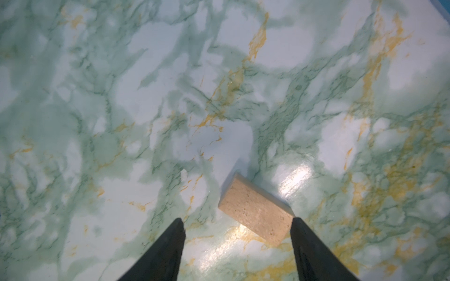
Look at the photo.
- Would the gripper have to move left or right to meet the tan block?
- right
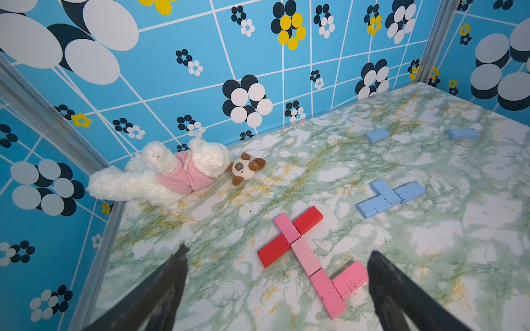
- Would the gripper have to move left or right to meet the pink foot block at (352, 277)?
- right
